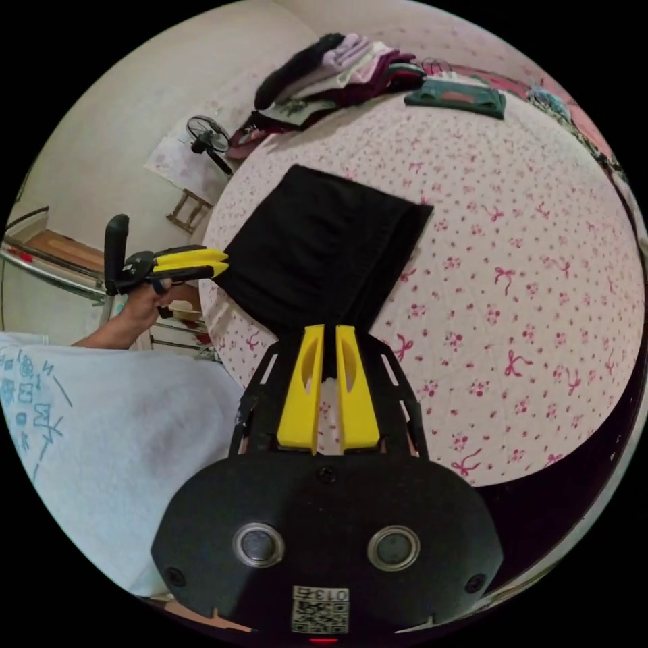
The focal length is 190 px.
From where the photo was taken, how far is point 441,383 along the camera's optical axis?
0.16m

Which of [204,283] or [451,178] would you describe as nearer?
[451,178]

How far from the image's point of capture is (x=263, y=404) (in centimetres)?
7.0

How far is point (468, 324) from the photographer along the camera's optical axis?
6.12 inches

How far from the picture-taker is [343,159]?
0.940 feet

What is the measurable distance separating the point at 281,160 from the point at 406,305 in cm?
53.8

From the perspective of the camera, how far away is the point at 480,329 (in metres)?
0.15

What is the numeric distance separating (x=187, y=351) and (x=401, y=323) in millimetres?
797

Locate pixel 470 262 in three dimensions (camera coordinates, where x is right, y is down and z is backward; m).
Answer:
(0.157, -0.071, -0.162)

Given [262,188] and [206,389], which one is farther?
[262,188]

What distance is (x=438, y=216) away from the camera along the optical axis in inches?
7.34

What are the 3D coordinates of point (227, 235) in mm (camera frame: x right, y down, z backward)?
(-255, -238, -419)

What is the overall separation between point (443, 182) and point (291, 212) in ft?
0.81

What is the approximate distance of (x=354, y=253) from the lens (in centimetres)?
21.6

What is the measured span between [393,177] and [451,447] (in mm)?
360

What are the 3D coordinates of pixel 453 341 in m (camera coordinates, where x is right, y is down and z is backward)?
(0.125, 0.013, -0.160)

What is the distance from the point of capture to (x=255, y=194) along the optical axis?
1.341 ft

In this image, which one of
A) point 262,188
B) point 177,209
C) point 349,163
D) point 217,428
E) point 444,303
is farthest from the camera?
point 177,209

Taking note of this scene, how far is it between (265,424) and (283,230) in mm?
293

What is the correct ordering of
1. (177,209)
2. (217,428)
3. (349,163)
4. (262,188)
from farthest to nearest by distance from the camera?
(177,209) → (262,188) → (349,163) → (217,428)

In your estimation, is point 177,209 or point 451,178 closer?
point 451,178

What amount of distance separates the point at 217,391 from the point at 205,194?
1.92 metres

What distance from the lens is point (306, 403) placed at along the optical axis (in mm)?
71
